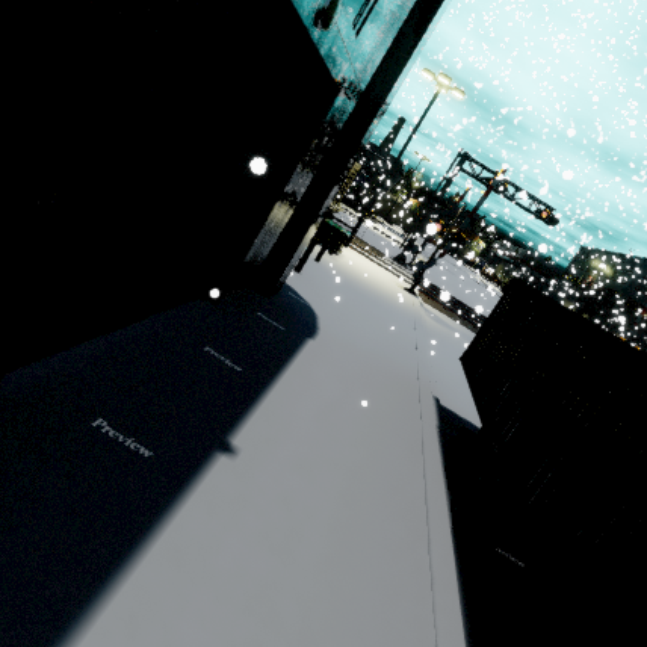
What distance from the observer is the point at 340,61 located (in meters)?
7.23

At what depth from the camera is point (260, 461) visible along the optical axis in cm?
581

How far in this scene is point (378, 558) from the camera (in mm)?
5423

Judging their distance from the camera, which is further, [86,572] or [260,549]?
[260,549]

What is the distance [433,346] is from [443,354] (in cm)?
45

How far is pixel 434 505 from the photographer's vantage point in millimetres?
6909

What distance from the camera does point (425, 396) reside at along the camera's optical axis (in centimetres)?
1081

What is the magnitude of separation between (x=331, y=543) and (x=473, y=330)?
22.1 m

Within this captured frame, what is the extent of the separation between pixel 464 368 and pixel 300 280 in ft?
18.1

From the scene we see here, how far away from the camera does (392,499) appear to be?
657 centimetres

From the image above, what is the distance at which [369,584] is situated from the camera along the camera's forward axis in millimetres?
5045

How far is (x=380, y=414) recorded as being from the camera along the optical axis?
8740 millimetres

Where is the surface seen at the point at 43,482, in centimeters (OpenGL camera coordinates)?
(-215, -121, -418)

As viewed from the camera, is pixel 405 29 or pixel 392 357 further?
pixel 392 357

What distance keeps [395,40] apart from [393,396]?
289 inches

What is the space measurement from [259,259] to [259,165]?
5.39 metres

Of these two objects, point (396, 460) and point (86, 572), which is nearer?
point (86, 572)

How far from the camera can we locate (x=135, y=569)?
3.96 meters

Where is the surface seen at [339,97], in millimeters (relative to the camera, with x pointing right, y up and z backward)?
(299, 4103, -8392)

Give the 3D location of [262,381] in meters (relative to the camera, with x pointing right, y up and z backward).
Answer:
(-0.87, -0.84, -7.51)

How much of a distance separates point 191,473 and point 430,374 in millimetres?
9449

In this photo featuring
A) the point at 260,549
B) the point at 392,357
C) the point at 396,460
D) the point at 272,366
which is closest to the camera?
the point at 260,549

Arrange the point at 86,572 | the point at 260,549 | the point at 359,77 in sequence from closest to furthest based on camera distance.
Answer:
1. the point at 86,572
2. the point at 260,549
3. the point at 359,77
